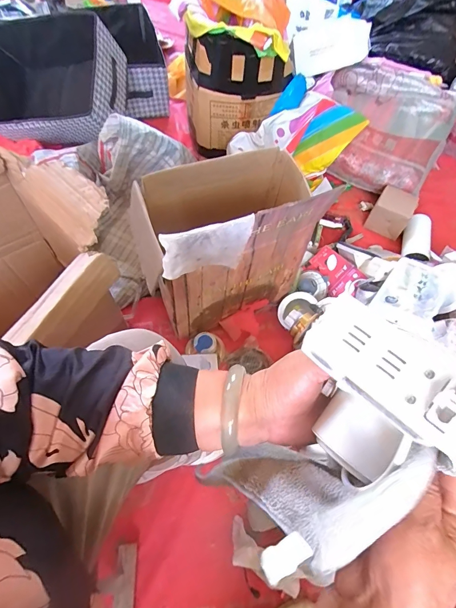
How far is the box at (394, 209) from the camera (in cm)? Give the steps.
Endpoints: (402, 190), (380, 235)
Actual span ≈ 16.0 cm
Apparent span = √((402 − 380)² + (235 − 190)²) = 50 px
Focal length ≈ 340 px
Distance from the camera = focal length × actual span / apparent span = 340 × 16.0 / 50 = 108.8 cm
